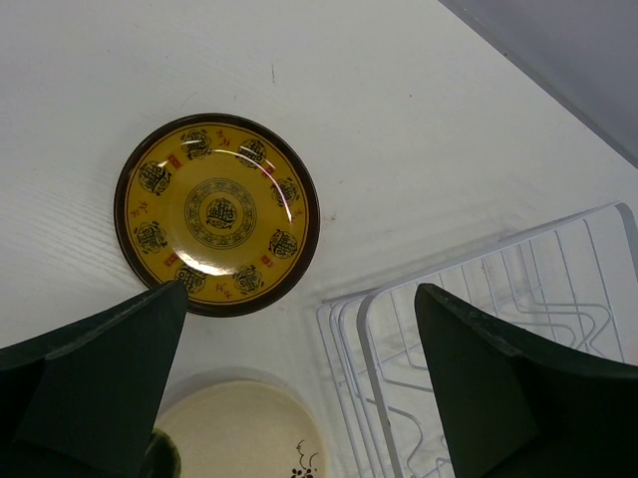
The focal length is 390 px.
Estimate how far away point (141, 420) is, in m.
0.11
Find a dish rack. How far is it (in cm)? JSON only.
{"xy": [559, 279], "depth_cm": 46.8}
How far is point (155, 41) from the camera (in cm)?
29.0
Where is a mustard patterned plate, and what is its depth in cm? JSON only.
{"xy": [217, 206], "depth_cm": 29.6}
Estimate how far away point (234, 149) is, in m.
0.30
